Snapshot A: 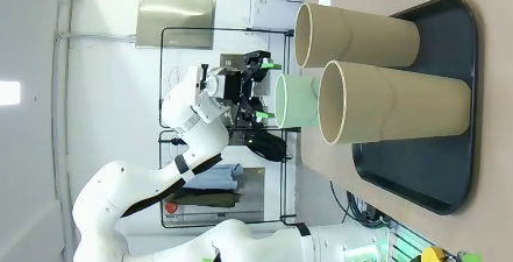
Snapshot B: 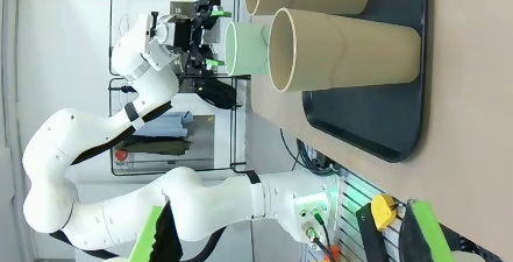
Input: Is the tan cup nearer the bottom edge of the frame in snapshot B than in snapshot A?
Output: No
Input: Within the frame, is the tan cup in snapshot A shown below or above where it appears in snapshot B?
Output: Below
